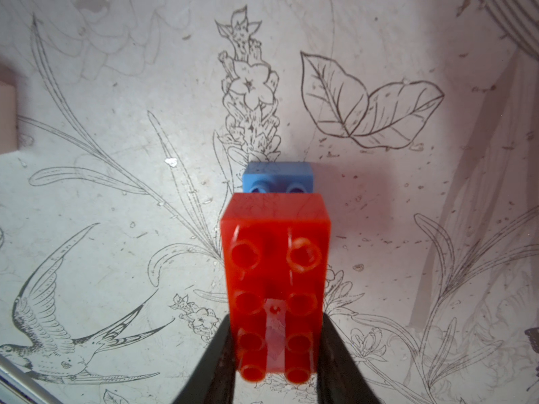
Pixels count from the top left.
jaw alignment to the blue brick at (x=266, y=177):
left: 0.5 centimetres, then up: 4.8 centimetres
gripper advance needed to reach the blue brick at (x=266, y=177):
3.6 centimetres
